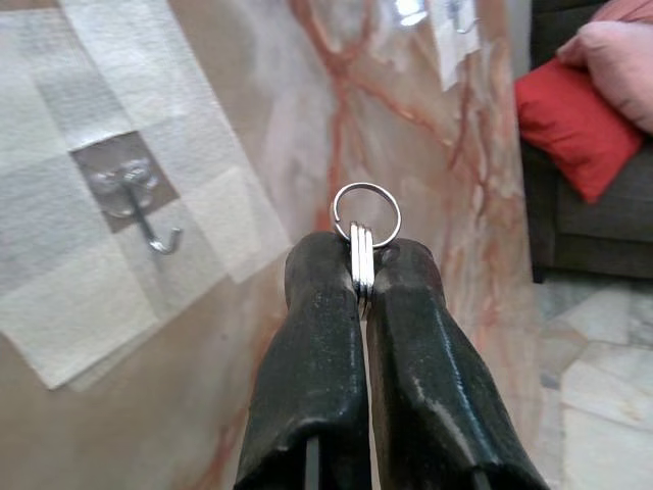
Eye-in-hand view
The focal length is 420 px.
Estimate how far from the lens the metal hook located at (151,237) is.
12.9 centimetres.
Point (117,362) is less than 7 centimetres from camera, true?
No.
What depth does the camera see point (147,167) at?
12.8 centimetres.
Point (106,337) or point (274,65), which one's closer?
Point (106,337).
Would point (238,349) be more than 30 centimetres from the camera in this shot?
No.
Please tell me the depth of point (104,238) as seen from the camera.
11.9 centimetres.
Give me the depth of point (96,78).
11.5 centimetres.
